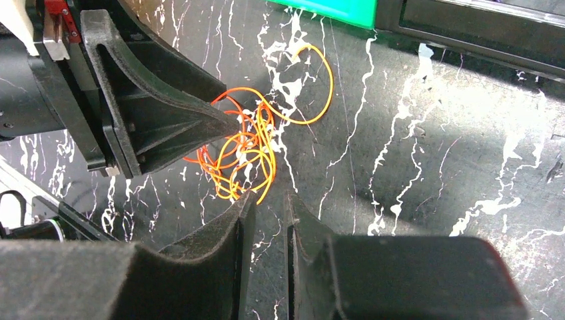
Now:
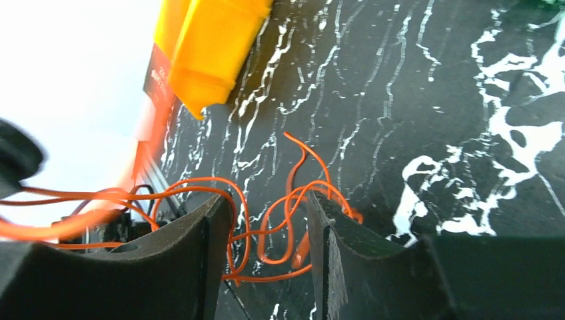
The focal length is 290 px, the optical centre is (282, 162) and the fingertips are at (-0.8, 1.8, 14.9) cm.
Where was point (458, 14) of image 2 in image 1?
[247, 15]
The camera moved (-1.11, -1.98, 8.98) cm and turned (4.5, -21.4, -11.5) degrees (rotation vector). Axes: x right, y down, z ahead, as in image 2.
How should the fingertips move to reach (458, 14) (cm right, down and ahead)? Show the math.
In image 1: (247, 15)
Lens distortion: small
Corrected for the turn = (247, 15) rotated by (-4.5, 21.4, 11.5) degrees = (384, 44)
Shift in x = 384 - 458 = -74 px
Pixels from centre = 384 - 282 = 102 px
Depth = (focal length · move right - pixels from centre · move ahead) / shift = (290 · (-1.11) - 102 · 8.98) / (-74) = (-321.9 - 915.96) / (-74) = -1237.86 / (-74) = 16.7 cm
Right of the camera ≈ 10.2 cm
Down from the camera ≈ -8.6 cm
Offset = (right, down, depth) - fingertips = (10.2, -8.6, 16.7) - (-0.8, 1.8, 14.9) = (11.0, -10.4, 1.8) cm
Between the fingers? no
